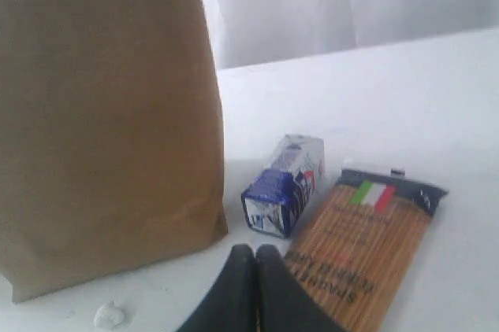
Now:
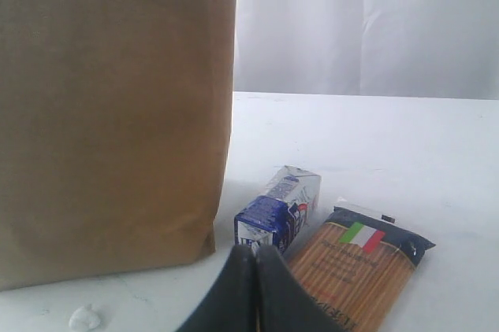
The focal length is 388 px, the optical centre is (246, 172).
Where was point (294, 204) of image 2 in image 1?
[299, 172]
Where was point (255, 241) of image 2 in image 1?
[266, 217]
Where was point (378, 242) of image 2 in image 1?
[390, 199]
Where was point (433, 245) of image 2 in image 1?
[447, 193]
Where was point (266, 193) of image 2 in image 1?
[269, 166]
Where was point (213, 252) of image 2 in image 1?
[226, 234]
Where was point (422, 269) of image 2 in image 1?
[438, 219]
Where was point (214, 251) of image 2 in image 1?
[227, 232]
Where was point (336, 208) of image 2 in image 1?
[343, 170]
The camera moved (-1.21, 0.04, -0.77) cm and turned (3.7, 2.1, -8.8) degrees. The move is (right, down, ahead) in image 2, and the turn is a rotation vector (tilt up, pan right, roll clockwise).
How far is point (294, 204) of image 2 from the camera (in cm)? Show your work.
Match in image 1: (299, 172)
Lens distortion: small
With the camera's turn undone = (299, 172) rotated by (-3.7, -2.1, 8.8) degrees = (282, 204)
Parallax in x = 282 - 294 = -12 px
Pixels from centre = 282 - 246 = 36 px
Depth = (focal length * move right - pixels from centre * move ahead) / parallax = (388 * (-1.21) - 36 * (-0.77)) / (-12) = (-469.48 - (-27.72)) / (-12) = -441.76 / (-12) = 36.8 cm
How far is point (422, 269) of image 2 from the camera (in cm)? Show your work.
Match in image 1: (438, 219)
Lens distortion: small
With the camera's turn undone = (438, 219) rotated by (-3.7, -2.1, 8.8) degrees = (412, 271)
Parallax in x = 412 - 422 = -10 px
Pixels from centre = 412 - 246 = 166 px
Depth = (focal length * move right - pixels from centre * move ahead) / parallax = (388 * (-1.21) - 166 * (-0.77)) / (-10) = (-469.48 - (-127.82)) / (-10) = -341.66 / (-10) = 34.2 cm
